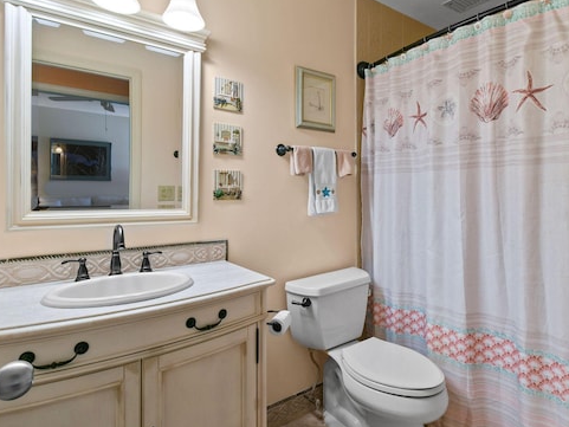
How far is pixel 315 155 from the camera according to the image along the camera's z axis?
1722 mm

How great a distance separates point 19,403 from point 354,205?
5.46 ft

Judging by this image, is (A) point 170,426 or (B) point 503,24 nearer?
(A) point 170,426

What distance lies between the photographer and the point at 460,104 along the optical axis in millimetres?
1407

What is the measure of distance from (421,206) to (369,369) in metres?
0.82

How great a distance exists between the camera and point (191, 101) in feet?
4.75

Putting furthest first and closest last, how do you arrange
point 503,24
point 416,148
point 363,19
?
point 363,19, point 416,148, point 503,24

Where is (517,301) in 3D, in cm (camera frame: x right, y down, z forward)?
(96, 36, 126)

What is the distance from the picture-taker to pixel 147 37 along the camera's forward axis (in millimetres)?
1355

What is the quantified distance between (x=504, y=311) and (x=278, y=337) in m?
1.08

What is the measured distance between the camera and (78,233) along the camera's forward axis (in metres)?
1.26

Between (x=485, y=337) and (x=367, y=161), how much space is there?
1.11 metres

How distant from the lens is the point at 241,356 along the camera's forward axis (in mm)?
1171

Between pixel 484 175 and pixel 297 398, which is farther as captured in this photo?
pixel 297 398

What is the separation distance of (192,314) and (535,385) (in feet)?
4.37

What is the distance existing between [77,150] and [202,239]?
1.97ft

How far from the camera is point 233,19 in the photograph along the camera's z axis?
1.54 metres

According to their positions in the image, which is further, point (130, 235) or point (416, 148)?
point (416, 148)

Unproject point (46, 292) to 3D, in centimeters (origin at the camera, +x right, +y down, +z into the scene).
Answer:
(-75, 25, 109)

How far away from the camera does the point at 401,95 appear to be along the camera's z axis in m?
1.72

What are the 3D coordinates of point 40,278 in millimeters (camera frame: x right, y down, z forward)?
(-845, 223, 1191)

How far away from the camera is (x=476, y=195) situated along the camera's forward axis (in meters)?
1.40

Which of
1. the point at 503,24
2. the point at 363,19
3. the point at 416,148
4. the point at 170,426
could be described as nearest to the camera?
the point at 170,426
